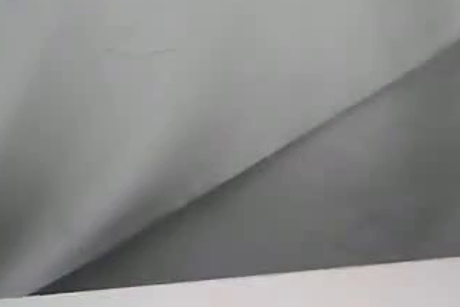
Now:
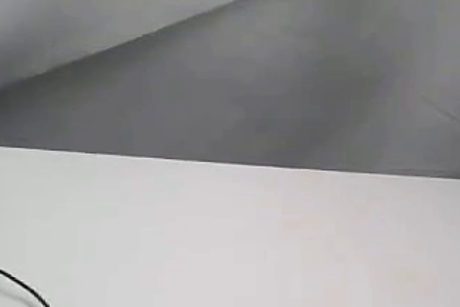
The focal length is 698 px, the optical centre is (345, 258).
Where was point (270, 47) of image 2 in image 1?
[375, 148]
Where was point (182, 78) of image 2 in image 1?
[299, 191]
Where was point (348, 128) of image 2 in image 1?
out of view
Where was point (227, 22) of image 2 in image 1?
[333, 133]
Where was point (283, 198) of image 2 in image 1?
[408, 293]
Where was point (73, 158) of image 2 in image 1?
[214, 285]
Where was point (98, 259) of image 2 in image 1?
out of view
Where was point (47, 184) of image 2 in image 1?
out of view
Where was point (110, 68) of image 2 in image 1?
[235, 194]
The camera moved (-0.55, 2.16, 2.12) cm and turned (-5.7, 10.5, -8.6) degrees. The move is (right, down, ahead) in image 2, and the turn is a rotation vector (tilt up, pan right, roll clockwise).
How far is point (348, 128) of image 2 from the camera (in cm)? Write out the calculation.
Same point in image 1: out of view, so can't triangulate
Estimated depth ≈ 90.9 cm
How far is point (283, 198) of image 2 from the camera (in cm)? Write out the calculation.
Same point in image 1: (408, 293)
Lens distortion: small
Without the rotation = (408, 293) rotated by (5.7, -10.5, 8.6) degrees = (279, 223)
Shift in y = 223 − 198 = 25 px
Pixels from centre = 223 − 258 = -35 px
Depth = (focal length × move down − pixels from centre × move ahead) / shift = (698 × 2.16 − (-35) × 2.12) / 25 = (1507.68 − (-74.2)) / 25 = 1581.88 / 25 = 63.3 cm
